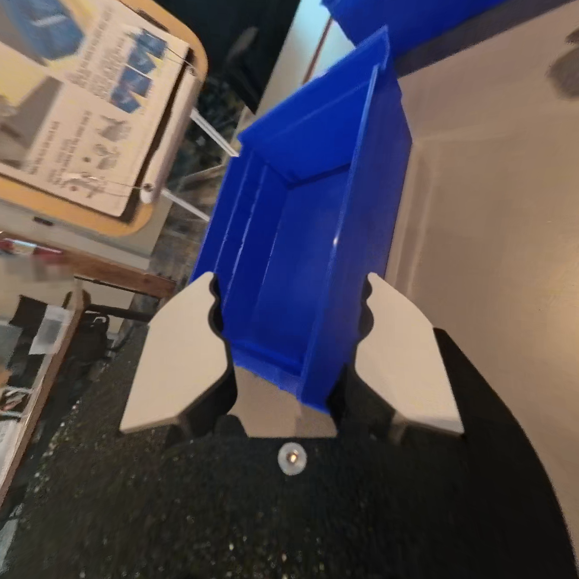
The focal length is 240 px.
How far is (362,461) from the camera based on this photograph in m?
0.049

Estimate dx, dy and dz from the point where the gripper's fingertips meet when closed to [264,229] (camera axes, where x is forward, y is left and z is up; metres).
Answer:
(0.220, 0.039, 0.080)

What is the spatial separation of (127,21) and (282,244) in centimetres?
37.1

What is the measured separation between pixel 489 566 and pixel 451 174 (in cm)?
26.5

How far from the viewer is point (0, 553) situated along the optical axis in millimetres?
3265

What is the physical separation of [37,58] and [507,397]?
1.909 feet

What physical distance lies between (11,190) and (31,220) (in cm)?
341.9

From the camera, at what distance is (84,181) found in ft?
1.034

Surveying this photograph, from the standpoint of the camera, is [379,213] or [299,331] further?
[299,331]

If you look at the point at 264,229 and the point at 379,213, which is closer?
the point at 379,213

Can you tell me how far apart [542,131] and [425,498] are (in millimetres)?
270

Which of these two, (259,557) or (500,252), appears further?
(500,252)

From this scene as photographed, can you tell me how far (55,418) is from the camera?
1.409 meters

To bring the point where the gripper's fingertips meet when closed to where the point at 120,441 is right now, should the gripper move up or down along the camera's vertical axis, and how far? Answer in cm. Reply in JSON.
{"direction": "down", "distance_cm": 4.4}

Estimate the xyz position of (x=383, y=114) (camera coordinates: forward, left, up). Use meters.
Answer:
(0.194, -0.075, 0.140)

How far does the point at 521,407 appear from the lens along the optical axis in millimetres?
151

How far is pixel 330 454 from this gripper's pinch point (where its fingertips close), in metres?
0.104

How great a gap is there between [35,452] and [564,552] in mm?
2245

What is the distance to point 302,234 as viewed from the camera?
0.339 m

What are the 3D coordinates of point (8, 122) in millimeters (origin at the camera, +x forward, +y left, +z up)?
(283, 327, 194)

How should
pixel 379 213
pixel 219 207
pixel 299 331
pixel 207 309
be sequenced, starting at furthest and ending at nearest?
pixel 219 207, pixel 299 331, pixel 379 213, pixel 207 309

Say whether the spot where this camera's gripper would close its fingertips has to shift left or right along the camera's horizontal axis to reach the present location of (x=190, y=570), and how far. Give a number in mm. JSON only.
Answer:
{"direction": "left", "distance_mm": 16}

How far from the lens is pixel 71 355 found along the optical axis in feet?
4.494

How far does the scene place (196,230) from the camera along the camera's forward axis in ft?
8.304

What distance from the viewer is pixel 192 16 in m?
0.871

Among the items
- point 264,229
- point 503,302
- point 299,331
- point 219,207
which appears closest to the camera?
point 503,302

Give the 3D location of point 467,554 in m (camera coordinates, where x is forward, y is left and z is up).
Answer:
(0.039, -0.028, -0.042)
